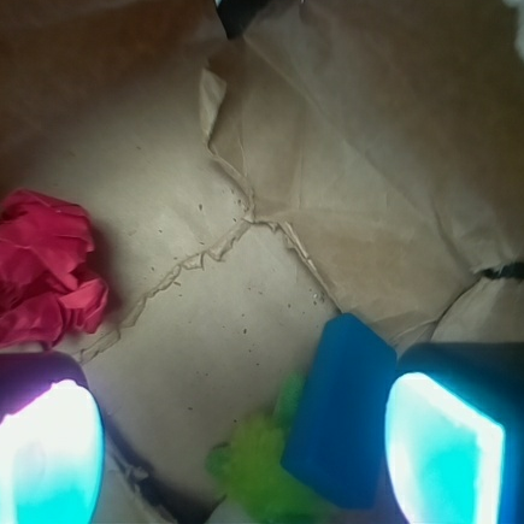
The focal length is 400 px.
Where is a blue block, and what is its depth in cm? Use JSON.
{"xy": [341, 428], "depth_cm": 13.6}
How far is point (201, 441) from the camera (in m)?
0.162
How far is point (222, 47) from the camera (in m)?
0.192
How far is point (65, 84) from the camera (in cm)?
17.0
